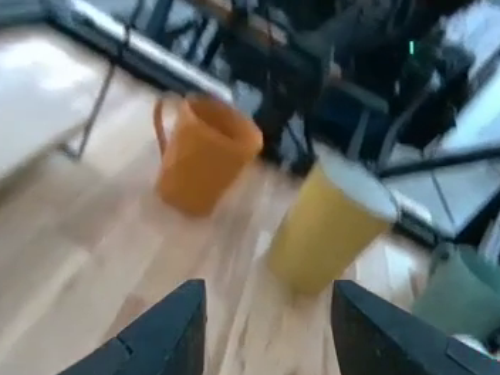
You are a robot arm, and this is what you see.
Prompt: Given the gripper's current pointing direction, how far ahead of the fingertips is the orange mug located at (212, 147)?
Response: 334 millimetres

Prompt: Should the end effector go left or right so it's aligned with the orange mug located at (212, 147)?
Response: left

